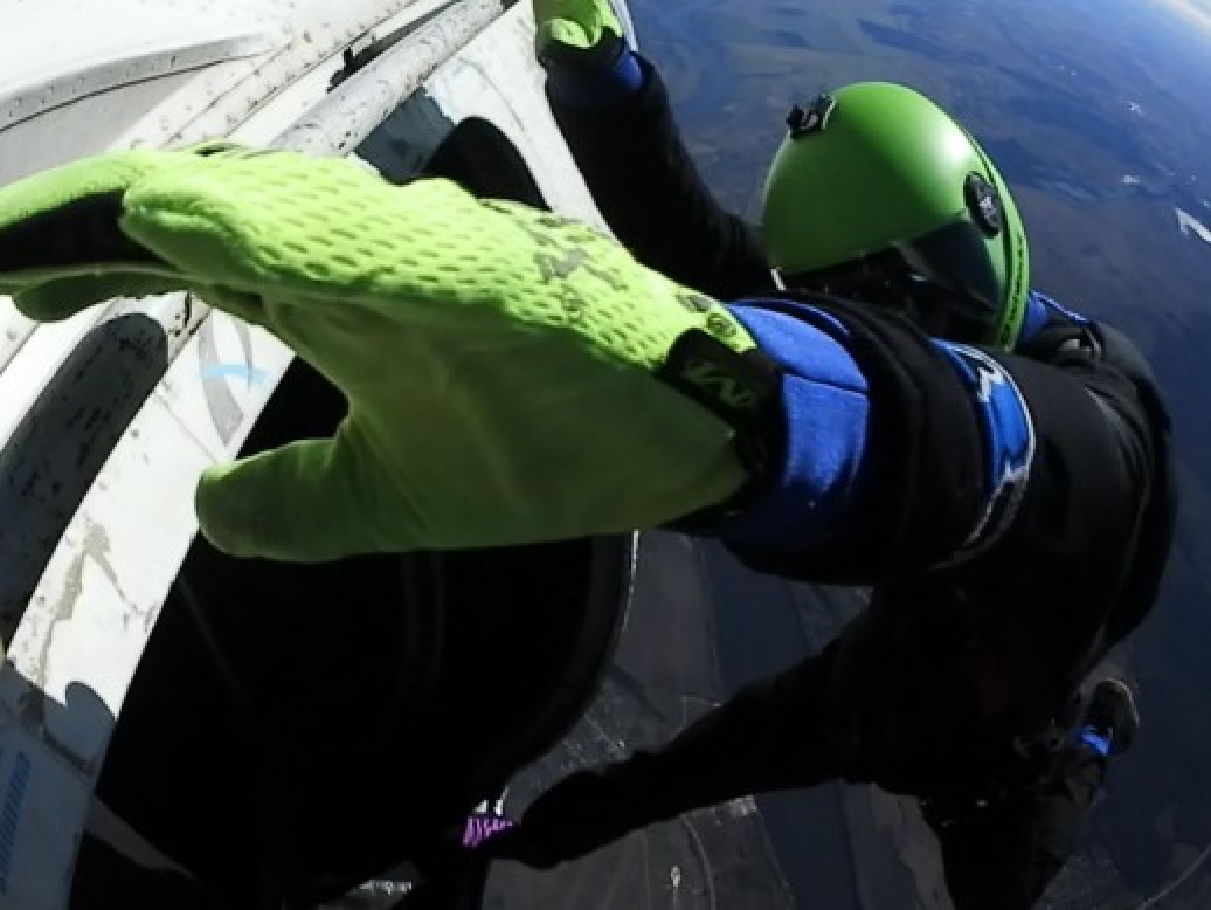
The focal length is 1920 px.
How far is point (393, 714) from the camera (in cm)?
251.2
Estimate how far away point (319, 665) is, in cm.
248.6
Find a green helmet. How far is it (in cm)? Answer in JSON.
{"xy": [898, 214], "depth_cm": 200.0}
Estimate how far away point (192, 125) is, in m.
1.71
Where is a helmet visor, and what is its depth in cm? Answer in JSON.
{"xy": [924, 281], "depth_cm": 195.5}
